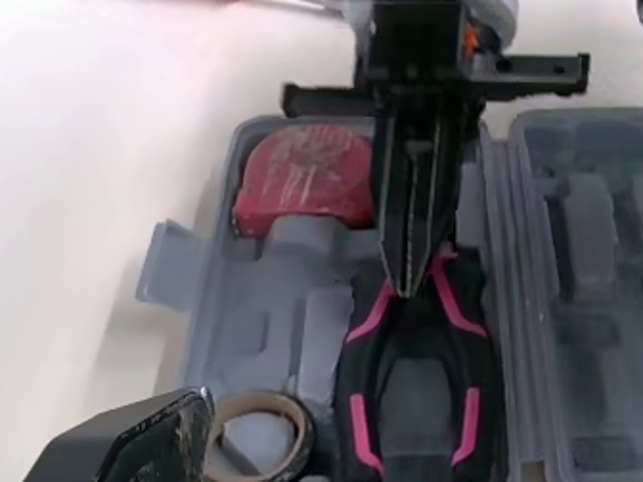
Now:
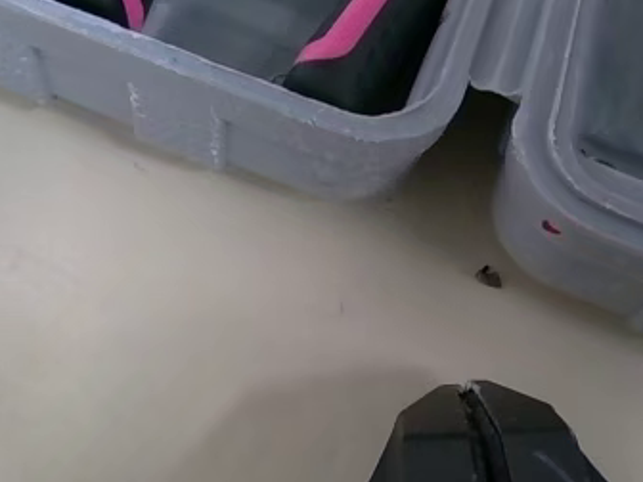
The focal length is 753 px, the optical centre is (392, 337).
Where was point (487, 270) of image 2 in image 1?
out of view
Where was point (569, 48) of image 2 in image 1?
[555, 425]
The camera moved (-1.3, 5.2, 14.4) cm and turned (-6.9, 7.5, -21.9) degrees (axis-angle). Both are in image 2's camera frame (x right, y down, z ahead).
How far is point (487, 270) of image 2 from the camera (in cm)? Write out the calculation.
Match in image 1: out of view, so can't triangulate
Depth ≈ 11.6 cm
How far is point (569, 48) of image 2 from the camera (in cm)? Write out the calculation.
Match in image 1: (555, 425)
Lens distortion: small
Corrected for the turn = (555, 425) rotated by (6.9, -7.5, 21.9) degrees = (429, 370)
Parallax in y = 370 - 48 = 322 px
Pixels from centre = 370 - 337 = 33 px
Depth = (focal length * move down - pixels from centre * move ahead) / parallax = (753 * 5.2 - 33 * 14.4) / 322 = (3915.6 - 475.2) / 322 = 3440.4 / 322 = 10.7 cm
